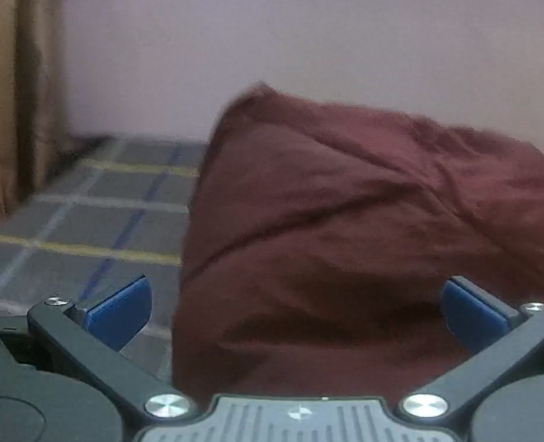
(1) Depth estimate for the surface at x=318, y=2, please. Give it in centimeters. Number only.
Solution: 63.1
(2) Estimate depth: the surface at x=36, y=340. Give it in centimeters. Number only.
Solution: 8.7
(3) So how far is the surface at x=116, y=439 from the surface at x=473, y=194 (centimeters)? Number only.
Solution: 23.5
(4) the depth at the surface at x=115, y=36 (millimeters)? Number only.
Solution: 702
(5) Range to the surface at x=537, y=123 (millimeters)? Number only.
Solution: 654
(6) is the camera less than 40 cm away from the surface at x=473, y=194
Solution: yep
